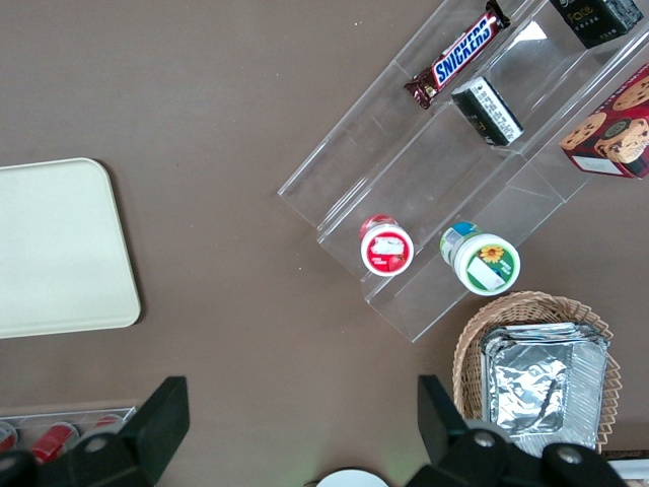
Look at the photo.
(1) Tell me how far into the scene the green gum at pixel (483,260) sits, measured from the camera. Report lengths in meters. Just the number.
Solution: 0.349
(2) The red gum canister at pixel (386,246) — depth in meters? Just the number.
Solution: 0.408
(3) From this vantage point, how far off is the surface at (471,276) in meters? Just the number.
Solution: 0.352
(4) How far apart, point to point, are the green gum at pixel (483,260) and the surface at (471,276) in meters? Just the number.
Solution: 0.018
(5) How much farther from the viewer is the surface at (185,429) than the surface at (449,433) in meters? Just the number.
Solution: 0.031
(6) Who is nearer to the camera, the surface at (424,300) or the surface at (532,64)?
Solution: surface at (532,64)
